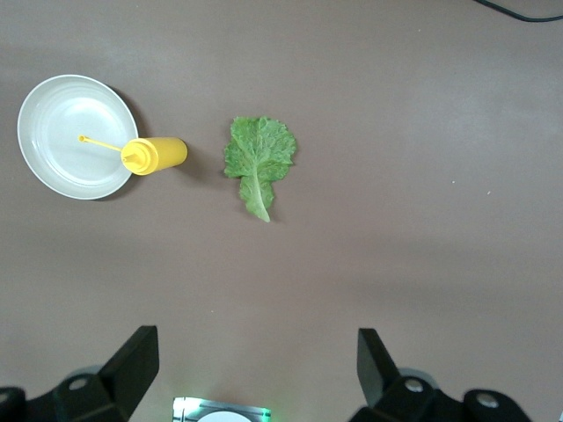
Camera distance of the surface at (x=424, y=102)? No need to be exact. Answer in a sentence.
Looking through the camera, the surface at (x=424, y=102) is about 0.55 metres away.

Check whether the distance from the camera to the surface at (x=439, y=368) is below 0.5 metres.
No.

What depth would a depth sensor at the camera report for the surface at (x=277, y=289)? No need to be exact. Answer in a sentence.
Measured from the camera, the surface at (x=277, y=289) is 0.62 metres away.

